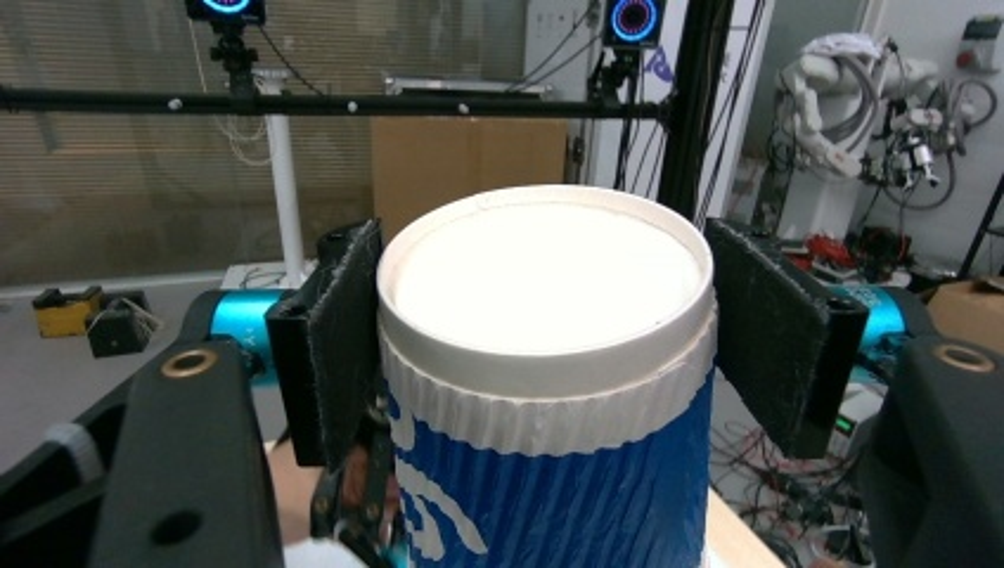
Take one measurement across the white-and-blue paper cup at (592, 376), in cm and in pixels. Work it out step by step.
True size ≈ 5.5 cm
Edge pixels: (387, 376), (706, 376)
Size in pixels = 706 − 387 = 319 px
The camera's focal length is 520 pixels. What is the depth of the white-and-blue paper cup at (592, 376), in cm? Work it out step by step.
Distance from the camera = focal length × true size / size in pixels = 520 × 5.5 / 319 = 9.0 cm
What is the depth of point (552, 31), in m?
2.14
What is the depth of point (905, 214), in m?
3.02
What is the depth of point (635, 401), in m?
0.08
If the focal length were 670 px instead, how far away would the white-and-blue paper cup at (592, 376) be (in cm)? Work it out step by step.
Distance from the camera = focal length × true size / size in pixels = 670 × 5.5 / 319 = 11.6 cm
